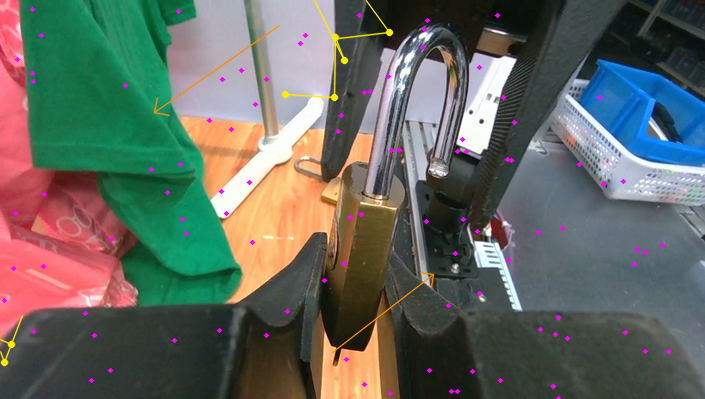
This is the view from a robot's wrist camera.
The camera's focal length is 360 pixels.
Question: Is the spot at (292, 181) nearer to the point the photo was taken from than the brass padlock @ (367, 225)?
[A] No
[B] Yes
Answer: A

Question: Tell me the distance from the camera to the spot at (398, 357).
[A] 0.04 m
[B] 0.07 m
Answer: B

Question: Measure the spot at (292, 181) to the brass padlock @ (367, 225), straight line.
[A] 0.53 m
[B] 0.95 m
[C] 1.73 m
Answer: A

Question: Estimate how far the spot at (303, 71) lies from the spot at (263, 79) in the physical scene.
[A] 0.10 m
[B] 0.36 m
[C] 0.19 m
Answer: C

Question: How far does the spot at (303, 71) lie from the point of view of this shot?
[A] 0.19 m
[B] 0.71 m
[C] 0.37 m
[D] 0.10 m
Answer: B

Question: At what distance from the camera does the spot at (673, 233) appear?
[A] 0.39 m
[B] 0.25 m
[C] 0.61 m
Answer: C

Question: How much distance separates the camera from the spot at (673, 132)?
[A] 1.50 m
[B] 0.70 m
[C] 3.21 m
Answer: B

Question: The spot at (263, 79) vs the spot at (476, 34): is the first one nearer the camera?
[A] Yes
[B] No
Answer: B

